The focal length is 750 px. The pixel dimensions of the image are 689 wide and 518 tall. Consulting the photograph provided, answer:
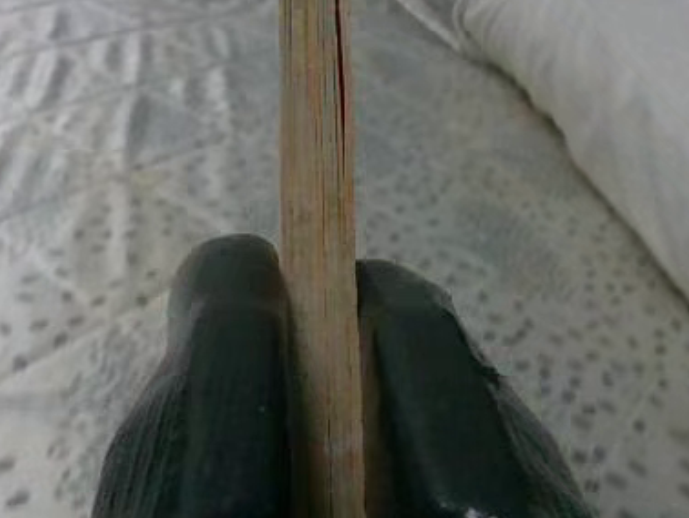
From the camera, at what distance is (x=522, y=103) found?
0.71 m

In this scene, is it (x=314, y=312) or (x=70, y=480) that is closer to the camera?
(x=314, y=312)

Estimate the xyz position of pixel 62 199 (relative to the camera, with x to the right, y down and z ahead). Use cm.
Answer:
(-16.4, -3.5, 41.7)

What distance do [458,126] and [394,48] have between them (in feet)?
0.56

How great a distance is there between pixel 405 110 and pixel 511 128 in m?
0.09

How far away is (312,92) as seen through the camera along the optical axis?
0.310 feet

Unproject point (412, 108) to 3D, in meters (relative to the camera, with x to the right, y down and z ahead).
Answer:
(0.057, -0.129, 0.639)

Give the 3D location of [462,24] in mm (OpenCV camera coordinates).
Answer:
(117, -236, 755)

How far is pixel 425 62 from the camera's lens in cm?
74.3

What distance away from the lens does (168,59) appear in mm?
617

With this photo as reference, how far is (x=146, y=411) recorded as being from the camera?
0.216 feet

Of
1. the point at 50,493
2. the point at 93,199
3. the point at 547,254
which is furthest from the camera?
the point at 547,254

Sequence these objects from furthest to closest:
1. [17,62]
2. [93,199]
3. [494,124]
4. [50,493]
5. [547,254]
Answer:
[494,124]
[17,62]
[547,254]
[93,199]
[50,493]

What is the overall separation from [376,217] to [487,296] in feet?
0.29

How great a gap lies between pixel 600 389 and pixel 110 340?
24.1 cm

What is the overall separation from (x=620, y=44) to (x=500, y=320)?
0.771 feet

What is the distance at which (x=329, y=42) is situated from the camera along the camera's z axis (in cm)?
9.6

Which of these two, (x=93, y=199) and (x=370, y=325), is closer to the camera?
(x=370, y=325)

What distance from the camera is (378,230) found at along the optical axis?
0.46 metres

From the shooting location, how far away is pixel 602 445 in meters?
0.35

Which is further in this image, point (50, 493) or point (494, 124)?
point (494, 124)

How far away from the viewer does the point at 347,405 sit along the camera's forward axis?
0.07 m

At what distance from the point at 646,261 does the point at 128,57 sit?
1.392 ft
